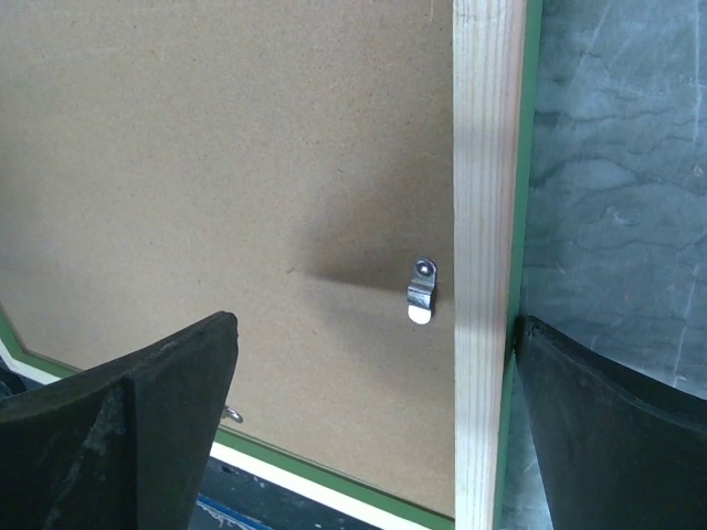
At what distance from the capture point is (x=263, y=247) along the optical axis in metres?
0.179

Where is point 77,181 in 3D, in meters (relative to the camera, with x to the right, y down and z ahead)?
(-0.118, -0.036, 0.215)

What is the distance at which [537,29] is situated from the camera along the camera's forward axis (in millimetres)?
105

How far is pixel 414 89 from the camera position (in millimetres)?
124

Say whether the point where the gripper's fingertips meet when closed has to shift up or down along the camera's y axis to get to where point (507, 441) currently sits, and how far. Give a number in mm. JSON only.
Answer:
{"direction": "down", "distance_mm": 47}

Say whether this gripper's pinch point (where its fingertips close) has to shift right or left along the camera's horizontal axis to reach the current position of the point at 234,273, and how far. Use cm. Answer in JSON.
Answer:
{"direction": "left", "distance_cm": 5.3}

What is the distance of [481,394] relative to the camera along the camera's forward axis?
14.7 cm

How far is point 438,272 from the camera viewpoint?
0.484 ft

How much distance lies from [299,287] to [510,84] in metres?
0.107

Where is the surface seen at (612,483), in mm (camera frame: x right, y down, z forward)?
(45, 38, 80)

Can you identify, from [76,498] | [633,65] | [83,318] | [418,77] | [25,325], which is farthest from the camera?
[25,325]

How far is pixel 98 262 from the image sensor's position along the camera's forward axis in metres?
0.238

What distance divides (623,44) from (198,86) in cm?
12.4

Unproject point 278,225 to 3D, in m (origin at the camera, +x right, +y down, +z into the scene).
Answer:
(-0.026, -0.014, 0.170)

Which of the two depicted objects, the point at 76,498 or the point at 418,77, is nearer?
the point at 76,498

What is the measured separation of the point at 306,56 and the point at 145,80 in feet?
0.219

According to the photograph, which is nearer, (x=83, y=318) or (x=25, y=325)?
(x=83, y=318)

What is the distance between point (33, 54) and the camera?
189 mm

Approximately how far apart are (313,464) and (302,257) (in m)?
0.120

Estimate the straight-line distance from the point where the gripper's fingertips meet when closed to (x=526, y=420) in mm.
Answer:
69

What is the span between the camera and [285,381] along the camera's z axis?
21.4 centimetres

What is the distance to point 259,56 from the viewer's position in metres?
0.143

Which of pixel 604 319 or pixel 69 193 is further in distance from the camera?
pixel 69 193

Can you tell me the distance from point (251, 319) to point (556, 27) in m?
0.153

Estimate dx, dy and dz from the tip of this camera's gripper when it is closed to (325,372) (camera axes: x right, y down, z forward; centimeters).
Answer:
(-1.8, 2.6, 4.8)

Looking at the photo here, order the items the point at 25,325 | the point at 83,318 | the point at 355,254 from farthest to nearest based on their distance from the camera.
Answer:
the point at 25,325, the point at 83,318, the point at 355,254

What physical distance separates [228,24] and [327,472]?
0.646 ft
